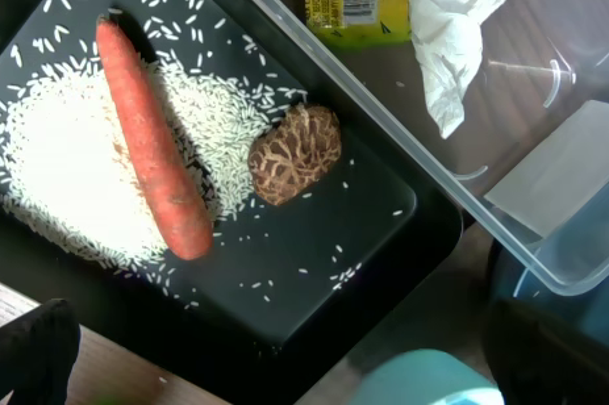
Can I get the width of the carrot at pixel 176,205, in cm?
2.3 centimetres
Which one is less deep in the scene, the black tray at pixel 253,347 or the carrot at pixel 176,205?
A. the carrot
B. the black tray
A
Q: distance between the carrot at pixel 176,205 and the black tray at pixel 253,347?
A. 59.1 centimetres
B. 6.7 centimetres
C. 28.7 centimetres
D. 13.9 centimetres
D
